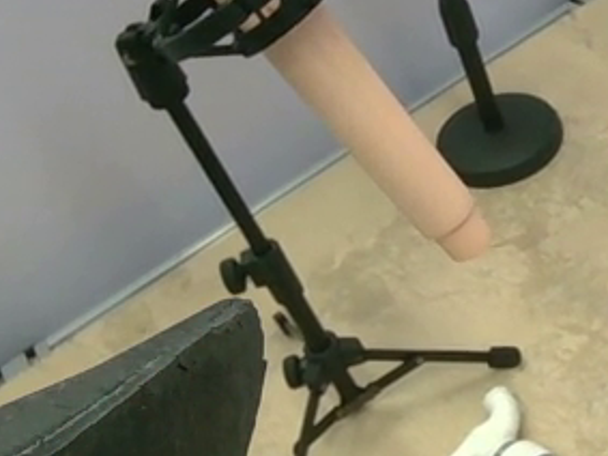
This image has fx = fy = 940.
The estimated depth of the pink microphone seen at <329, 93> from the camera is 41 centimeters.
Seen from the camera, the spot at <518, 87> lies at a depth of 83 centimeters.
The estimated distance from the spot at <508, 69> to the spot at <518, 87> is 3 centimeters.
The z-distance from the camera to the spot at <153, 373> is 12 centimeters.
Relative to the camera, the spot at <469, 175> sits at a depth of 75 centimeters.
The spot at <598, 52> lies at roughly 83 centimeters from the camera.
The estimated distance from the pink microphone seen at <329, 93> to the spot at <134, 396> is 31 centimeters.
